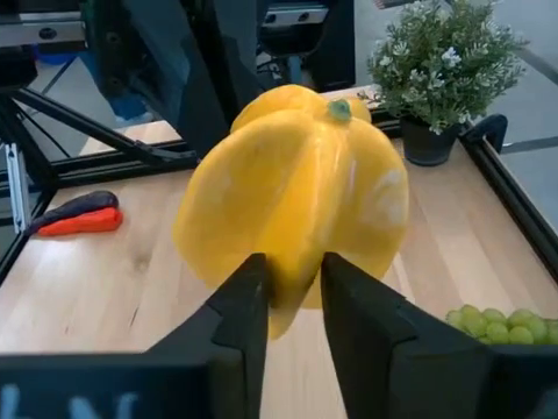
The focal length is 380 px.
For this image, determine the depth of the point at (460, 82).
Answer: 450 millimeters
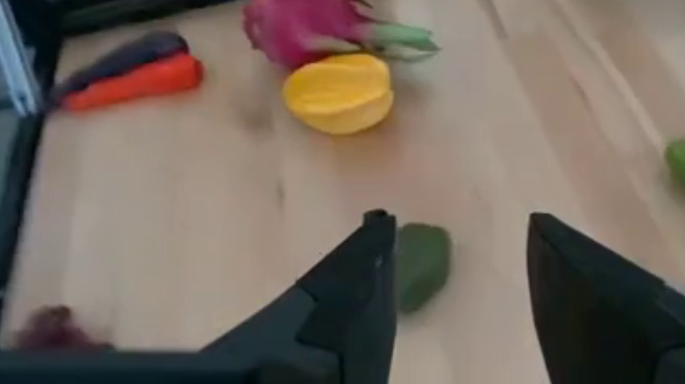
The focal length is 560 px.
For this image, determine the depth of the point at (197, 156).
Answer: 532 millimeters
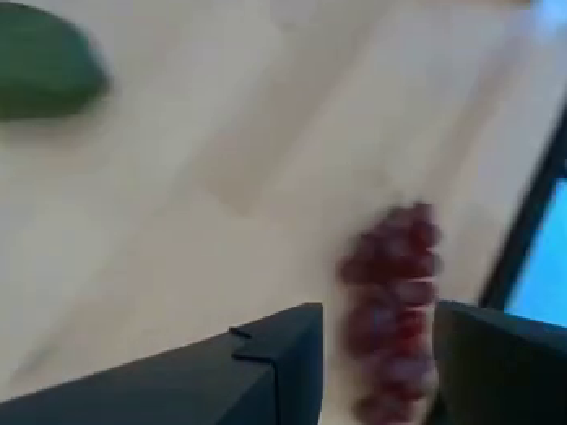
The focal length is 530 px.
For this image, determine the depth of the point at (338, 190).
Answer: 368 millimeters
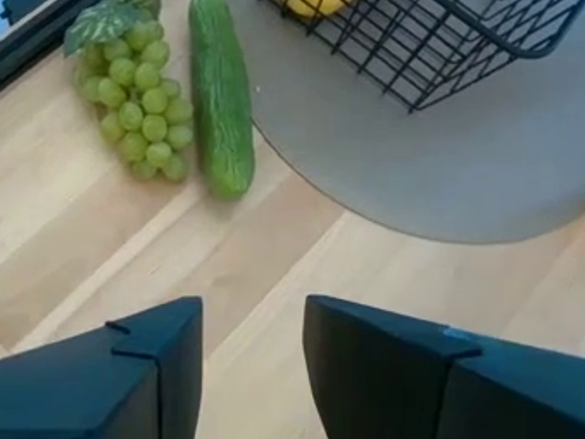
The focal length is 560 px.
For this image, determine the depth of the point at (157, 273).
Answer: 374 millimeters
